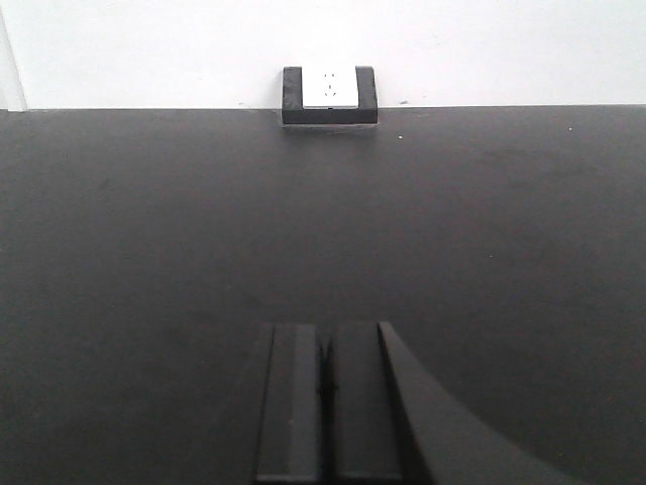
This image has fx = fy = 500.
pixel (459, 331) vs pixel (403, 252) farther: Pixel (403, 252).
pixel (340, 252) depth: 44.7 cm.
more distant of pixel (339, 124) / pixel (290, 351): Pixel (339, 124).
depth at pixel (31, 146): 67.8 cm.
pixel (520, 155) depth (from camera): 65.4 cm.
pixel (340, 252) ↔ pixel (339, 124) distance: 36.1 cm.
